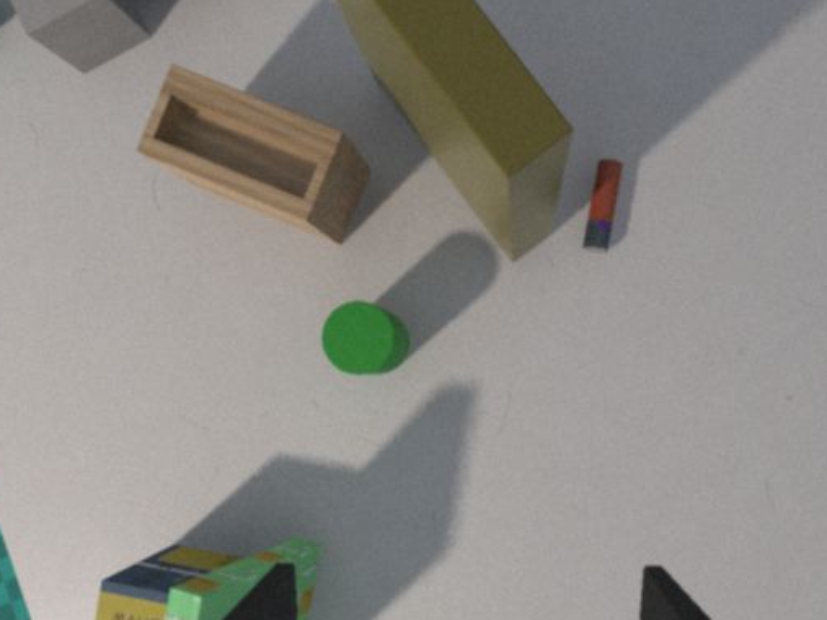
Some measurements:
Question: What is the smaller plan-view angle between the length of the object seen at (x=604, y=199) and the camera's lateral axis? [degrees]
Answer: 79°

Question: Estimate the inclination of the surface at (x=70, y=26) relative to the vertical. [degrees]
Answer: 0°

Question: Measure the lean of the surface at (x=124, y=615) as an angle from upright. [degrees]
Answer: 90°

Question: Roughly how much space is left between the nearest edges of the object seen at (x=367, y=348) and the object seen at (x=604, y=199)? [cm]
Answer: 11.1 cm

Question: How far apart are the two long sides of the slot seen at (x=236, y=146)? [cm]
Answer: 2.4 cm

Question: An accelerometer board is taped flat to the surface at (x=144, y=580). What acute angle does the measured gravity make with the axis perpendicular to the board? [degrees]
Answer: 89°

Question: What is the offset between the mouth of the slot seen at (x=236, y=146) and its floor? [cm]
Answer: 1.6 cm

